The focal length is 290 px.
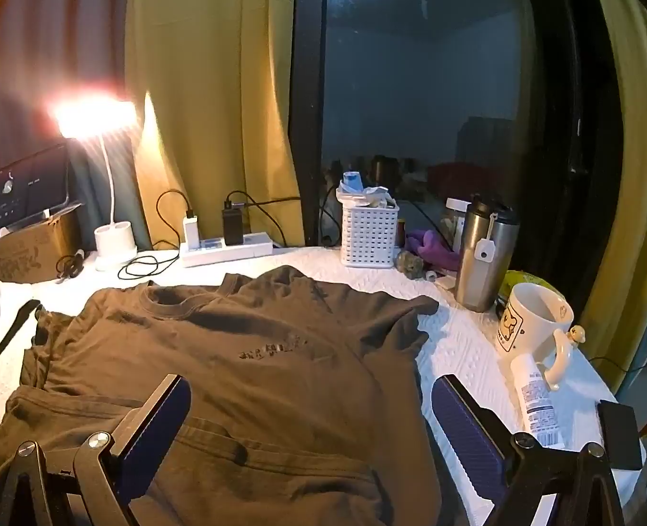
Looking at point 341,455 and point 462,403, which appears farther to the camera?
point 341,455

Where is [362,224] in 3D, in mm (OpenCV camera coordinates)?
(68, -68, 516)

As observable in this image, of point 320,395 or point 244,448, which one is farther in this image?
point 320,395

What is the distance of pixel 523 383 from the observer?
0.249 metres

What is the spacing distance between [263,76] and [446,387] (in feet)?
1.755

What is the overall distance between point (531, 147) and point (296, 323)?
107.2cm

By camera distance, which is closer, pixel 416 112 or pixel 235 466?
pixel 235 466

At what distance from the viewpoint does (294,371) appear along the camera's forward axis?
293 millimetres

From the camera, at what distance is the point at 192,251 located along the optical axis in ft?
1.751

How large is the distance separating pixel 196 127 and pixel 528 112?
1062 mm

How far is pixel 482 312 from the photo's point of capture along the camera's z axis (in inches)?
16.11

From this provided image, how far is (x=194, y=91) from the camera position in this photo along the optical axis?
1.466ft

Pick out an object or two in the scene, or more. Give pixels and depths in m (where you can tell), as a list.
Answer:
- steel tumbler (485,259): 0.365 m
- white basket (369,235): 0.524 m
- mug (533,321): 0.276 m
- phone (619,435)
- tube (535,397): 0.226 m

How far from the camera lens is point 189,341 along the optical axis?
12.90 inches

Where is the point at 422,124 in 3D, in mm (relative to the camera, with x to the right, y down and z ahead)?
(244, -349, 643)

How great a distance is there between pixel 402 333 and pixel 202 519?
11.61 inches

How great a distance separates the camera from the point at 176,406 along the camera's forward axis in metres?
0.081

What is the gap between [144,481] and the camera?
0.053m
